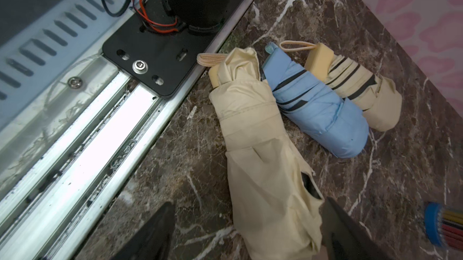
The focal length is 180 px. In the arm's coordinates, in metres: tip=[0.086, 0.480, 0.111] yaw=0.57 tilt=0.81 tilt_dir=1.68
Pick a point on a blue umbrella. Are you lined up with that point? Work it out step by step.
Blue umbrella: at (327, 116)
Spot straight below the gripper: (204, 186)
Gap right in the image ≈ 0.131 m
Gap up in the image ≈ 0.071 m
Image right, in the arm's axes = (cos(yaw), sin(yaw)) = (cos(0.57), sin(0.57)) = (0.842, 0.540)
Image up, in the arm's axes = (-sin(yaw), cos(yaw)) = (-0.540, 0.842)
Move = gap right × image right + gap up × image up = 0.131 × (0.842, 0.540) + 0.071 × (-0.540, 0.842) = (0.072, 0.131) m
Target = tip + move = (0.086, 0.480) + (0.072, 0.131) = (0.158, 0.611) m
Distance to move = √(0.072² + 0.131²) = 0.149 m
Lined up (within 0.02 m)? 0.149 ≥ 0.02, so no
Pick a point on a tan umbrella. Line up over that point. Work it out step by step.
Tan umbrella: at (256, 147)
Spot straight below the gripper: (204, 186)
Gap right in the image ≈ 0.031 m
Gap up in the image ≈ 0.035 m
Image right, in the arm's axes = (cos(yaw), sin(yaw)) = (cos(0.57), sin(0.57)) = (0.842, 0.540)
Image up, in the arm's axes = (-sin(yaw), cos(yaw)) = (-0.540, 0.842)
Move = gap right × image right + gap up × image up = 0.031 × (0.842, 0.540) + 0.035 × (-0.540, 0.842) = (0.007, 0.046) m
Target = tip + move = (0.086, 0.480) + (0.007, 0.046) = (0.093, 0.526) m
Distance to move = √(0.007² + 0.046²) = 0.047 m
Already lined up (within 0.02 m)? 0.047 ≥ 0.02, so no
